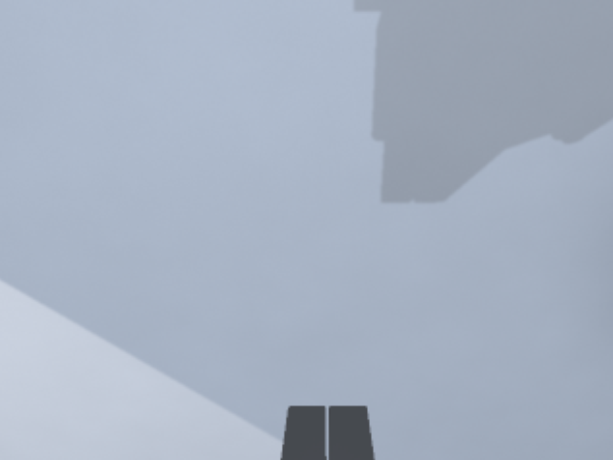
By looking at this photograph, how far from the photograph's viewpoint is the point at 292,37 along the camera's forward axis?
5.55 inches

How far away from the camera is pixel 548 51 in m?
0.141

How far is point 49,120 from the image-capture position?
15.5 centimetres

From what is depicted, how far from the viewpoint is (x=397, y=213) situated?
6.73 inches

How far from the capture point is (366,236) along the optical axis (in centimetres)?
17.6

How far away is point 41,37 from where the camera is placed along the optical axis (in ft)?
0.467

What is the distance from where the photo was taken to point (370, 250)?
0.179 m

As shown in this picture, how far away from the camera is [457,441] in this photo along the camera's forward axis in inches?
9.45

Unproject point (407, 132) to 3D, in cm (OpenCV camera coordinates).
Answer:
(2.5, -2.4, 15.5)

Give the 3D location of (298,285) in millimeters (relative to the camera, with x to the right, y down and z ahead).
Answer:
(-2, 16, 188)

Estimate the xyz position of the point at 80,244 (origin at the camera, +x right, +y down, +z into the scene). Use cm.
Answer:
(-6.1, 0.4, 18.0)

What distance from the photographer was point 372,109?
151 millimetres
